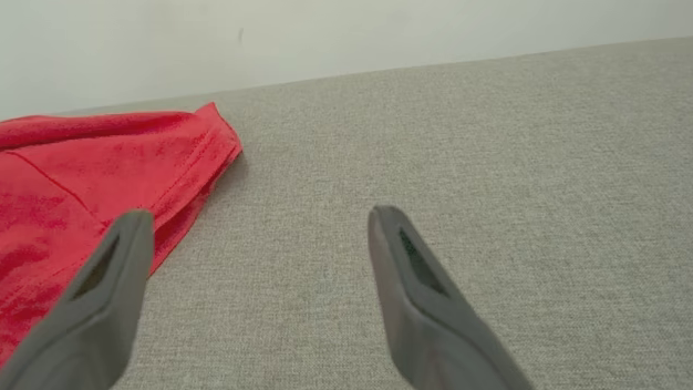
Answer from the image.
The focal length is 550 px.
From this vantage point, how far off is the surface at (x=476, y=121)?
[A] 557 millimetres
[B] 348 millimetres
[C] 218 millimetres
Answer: B
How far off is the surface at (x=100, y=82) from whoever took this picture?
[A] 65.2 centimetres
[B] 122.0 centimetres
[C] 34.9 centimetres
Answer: A
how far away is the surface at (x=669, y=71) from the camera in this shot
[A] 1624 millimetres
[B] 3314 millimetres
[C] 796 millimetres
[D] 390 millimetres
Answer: D
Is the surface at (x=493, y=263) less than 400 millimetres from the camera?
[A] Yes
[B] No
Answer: A
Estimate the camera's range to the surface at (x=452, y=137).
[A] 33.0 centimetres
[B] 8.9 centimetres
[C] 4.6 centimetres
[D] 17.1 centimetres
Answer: A
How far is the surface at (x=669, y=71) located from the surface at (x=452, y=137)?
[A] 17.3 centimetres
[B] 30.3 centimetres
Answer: A
